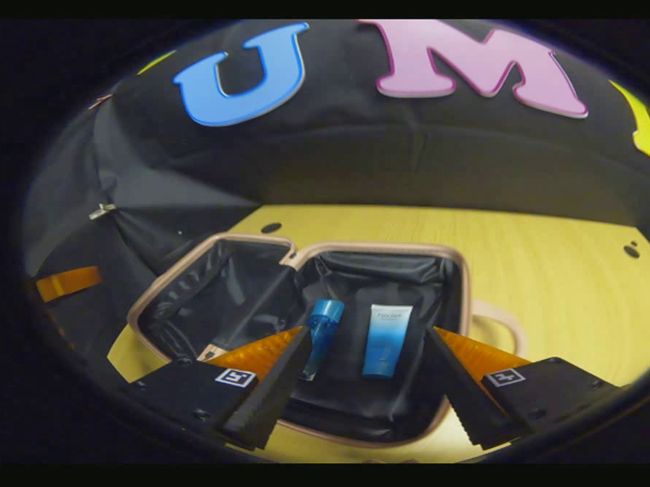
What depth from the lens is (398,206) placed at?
49.4 centimetres

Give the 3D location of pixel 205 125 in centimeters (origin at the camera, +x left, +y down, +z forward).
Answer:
(27.2, -28.3, 39.3)

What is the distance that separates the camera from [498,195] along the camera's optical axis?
364 mm

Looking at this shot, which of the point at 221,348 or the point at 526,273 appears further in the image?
the point at 526,273

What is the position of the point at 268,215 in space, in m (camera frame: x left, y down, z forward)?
(0.150, -0.083, 0.593)

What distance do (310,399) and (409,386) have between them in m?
0.111

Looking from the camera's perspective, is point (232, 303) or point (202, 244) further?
point (202, 244)

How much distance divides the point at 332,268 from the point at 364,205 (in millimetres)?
244

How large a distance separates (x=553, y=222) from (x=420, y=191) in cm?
33.5

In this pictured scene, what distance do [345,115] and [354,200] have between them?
9.04 inches

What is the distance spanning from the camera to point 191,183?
0.519m

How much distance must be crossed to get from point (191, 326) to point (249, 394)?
0.925 ft

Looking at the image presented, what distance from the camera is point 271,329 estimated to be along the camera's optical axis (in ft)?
0.893

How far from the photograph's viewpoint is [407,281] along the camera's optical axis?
292mm

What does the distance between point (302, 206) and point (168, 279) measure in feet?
1.247

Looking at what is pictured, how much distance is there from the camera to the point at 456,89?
9.37 inches

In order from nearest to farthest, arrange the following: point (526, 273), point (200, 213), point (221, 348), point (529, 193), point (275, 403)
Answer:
point (275, 403), point (221, 348), point (526, 273), point (529, 193), point (200, 213)

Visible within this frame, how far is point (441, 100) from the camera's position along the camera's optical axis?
0.264 m

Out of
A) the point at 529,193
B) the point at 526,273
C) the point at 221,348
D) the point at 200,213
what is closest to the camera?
the point at 221,348

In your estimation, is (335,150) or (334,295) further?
(335,150)

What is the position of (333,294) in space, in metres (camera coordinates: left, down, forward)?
(-0.011, 0.083, 0.325)

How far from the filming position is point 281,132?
424 mm

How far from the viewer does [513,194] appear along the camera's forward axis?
0.344 metres
